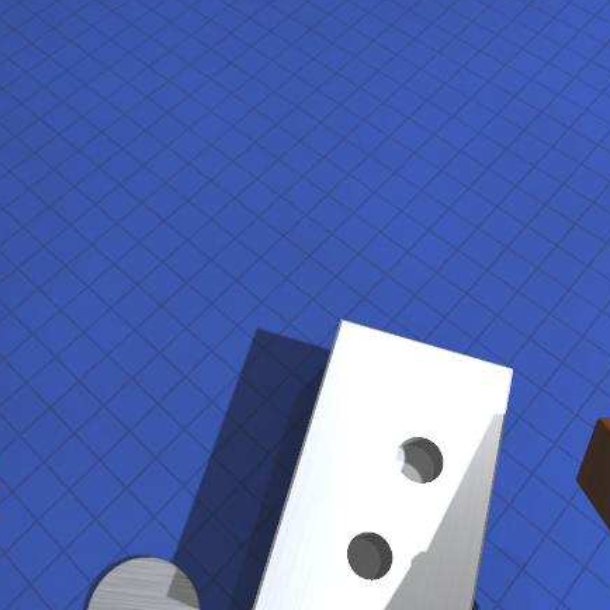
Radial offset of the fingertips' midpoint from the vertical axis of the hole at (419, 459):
2.6 cm
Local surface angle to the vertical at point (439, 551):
90 deg
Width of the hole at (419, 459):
0.9 cm
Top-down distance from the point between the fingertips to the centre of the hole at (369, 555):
2.1 cm
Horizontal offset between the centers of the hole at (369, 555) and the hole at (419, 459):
2.1 cm
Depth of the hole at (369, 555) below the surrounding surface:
1.3 cm
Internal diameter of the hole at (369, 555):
0.8 cm
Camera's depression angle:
64 deg
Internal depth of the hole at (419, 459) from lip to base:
0.7 cm
